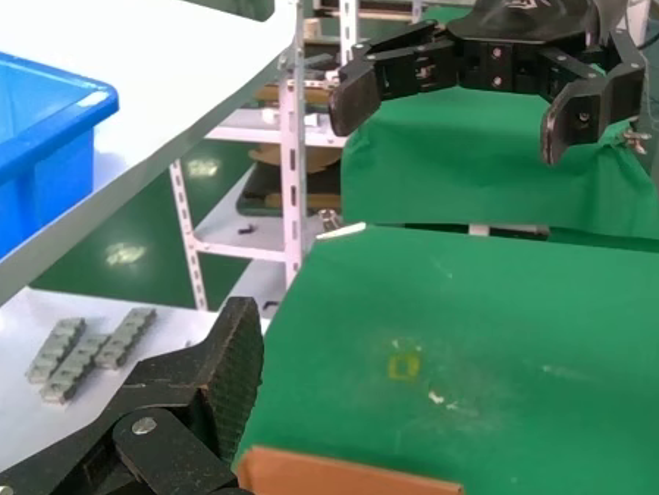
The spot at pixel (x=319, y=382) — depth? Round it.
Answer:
68 cm
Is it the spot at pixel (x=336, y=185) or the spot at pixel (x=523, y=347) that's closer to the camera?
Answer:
the spot at pixel (x=523, y=347)
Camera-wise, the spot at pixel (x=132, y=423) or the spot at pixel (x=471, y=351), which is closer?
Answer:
the spot at pixel (x=132, y=423)
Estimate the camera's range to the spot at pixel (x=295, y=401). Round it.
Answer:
65 cm
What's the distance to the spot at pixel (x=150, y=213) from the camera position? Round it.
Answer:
265 cm
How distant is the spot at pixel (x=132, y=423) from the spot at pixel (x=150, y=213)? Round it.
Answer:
263 cm
